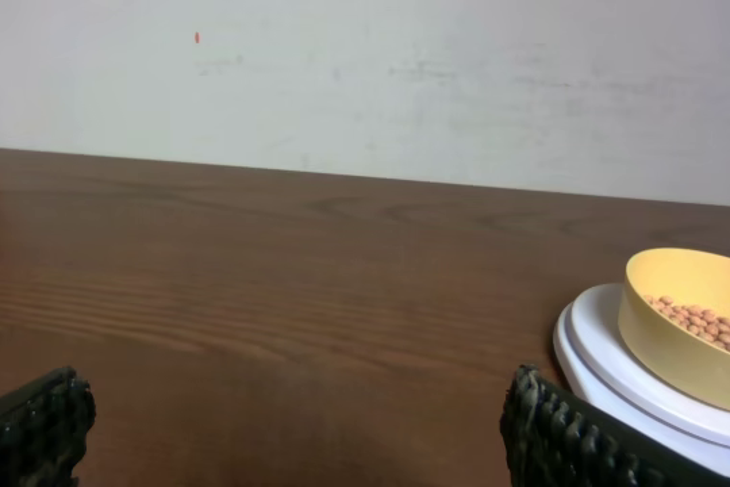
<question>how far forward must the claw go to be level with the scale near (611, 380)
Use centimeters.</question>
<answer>13.7 centimeters from the fingertips.</answer>
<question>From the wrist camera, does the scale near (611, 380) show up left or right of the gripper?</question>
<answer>My answer: right.</answer>
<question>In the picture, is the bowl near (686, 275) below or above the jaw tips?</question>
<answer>In the picture, the bowl near (686, 275) is above the jaw tips.</answer>
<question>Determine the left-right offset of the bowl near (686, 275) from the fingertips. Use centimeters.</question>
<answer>27.4 centimeters to the right, roughly.</answer>
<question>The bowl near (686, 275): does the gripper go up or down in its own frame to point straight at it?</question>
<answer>In the gripper's own frame, pointing straight at the bowl near (686, 275) requires the gripper to move down.</answer>
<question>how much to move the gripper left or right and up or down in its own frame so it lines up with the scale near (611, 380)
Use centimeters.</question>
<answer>You'd move 19.3 centimeters to the right and 12.4 centimeters down.</answer>
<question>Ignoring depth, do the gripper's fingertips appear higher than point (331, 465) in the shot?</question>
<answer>Yes.</answer>
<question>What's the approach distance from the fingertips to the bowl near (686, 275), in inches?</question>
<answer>7.9 inches along the approach axis.</answer>
